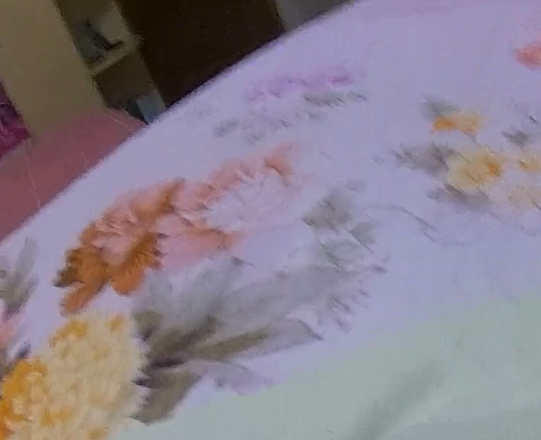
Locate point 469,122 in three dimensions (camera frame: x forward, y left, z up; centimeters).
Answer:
(29.7, -10.6, 5.6)

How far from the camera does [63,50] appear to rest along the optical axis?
7.847ft

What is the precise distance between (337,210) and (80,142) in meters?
1.537

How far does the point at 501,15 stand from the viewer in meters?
0.426

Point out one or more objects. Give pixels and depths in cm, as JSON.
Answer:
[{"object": "sheet", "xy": [532, 62], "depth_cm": 33.6}]

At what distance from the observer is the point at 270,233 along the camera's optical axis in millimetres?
284

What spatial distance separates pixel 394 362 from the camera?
0.539 feet

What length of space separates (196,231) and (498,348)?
20.2cm

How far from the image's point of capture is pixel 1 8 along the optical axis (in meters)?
2.180

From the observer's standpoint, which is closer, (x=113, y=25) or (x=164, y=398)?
(x=164, y=398)

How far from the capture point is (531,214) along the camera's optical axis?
0.218 metres

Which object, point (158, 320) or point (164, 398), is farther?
point (158, 320)

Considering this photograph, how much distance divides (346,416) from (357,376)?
1.5 cm

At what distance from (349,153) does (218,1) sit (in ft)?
10.503

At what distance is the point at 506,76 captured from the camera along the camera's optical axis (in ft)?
1.085

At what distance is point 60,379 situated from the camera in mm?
266

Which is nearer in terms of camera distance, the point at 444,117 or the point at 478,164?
the point at 478,164

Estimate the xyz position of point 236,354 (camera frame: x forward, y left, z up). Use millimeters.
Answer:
(225, 14, -53)
